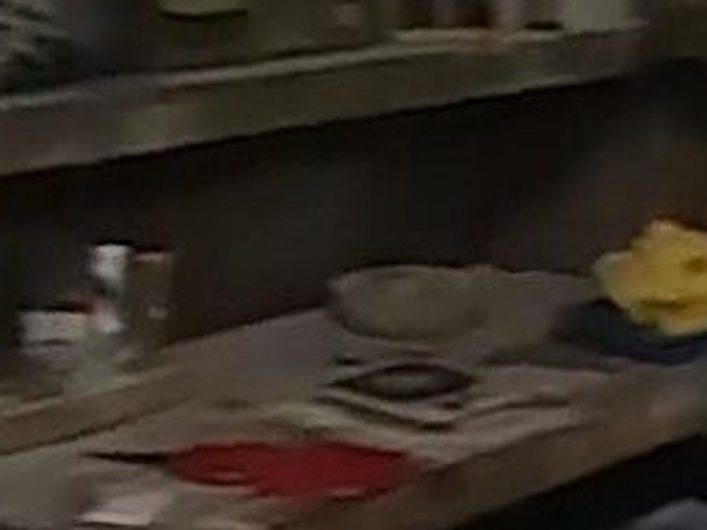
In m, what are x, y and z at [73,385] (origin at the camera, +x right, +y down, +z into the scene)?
(-0.277, 0.119, 1.651)

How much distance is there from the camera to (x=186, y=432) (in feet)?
5.312

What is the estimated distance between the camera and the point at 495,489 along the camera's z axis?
1.625m

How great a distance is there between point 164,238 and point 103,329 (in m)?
0.112

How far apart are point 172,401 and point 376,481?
251 millimetres

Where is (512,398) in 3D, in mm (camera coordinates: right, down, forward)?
(159, 135, 1706)

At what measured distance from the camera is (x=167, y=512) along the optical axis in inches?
55.64

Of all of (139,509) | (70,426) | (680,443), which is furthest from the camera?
(680,443)

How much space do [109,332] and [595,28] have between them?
72.3cm

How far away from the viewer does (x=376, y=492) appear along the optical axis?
1.526 meters

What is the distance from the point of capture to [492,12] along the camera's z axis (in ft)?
6.944

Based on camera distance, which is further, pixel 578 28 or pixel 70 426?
pixel 578 28

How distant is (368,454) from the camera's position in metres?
1.605

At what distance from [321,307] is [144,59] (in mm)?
419

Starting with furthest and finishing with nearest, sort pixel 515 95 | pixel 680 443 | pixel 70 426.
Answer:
pixel 515 95
pixel 680 443
pixel 70 426

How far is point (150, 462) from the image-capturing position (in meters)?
1.559

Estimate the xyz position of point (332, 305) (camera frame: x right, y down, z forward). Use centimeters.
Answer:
(-2.6, 4.9, 206.8)

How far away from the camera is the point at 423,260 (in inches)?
84.04

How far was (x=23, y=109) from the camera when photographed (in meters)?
1.502

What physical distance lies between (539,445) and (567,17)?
24.36 inches

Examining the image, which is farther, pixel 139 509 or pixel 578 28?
pixel 578 28

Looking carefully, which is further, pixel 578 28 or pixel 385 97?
pixel 578 28

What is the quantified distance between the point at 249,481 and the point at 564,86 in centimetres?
75.6
